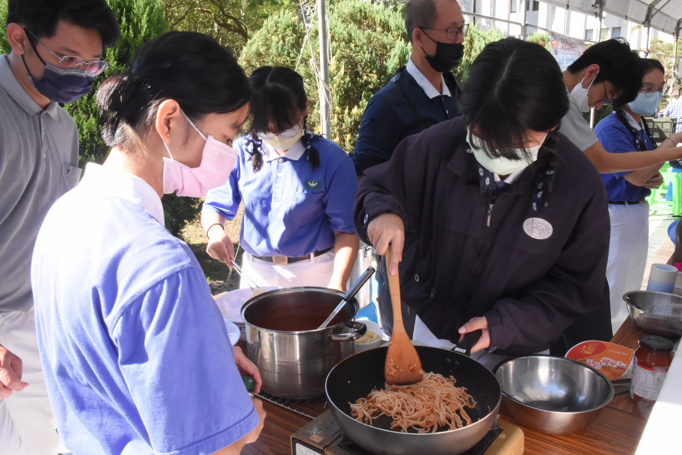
Straight-line distance, the stainless steel mixing bowl at pixel (553, 392) to the wooden spoon at pixel (400, 342)?

319mm.

Which of the surface at (173, 327) or the stainless steel mixing bowl at pixel (553, 392) is the shorter distance from the camera?

The surface at (173, 327).

What depth does the camera see the wooden spoon at pixel (400, 342) at?

1154mm.

Please tell me the depth of the surface at (524, 178) as seen from the camera.

1322mm.

how far away is the surface at (222, 70) from the camera in this shot

994mm.

Distance of the surface at (173, 327) relative to the surface at (524, 178)?

782mm.

How far off is the surface at (158, 145) from whoever took this picture?

981mm.

Taking depth into account, what's the distance between the surface at (158, 145) and the surface at (222, 70)?

145mm.

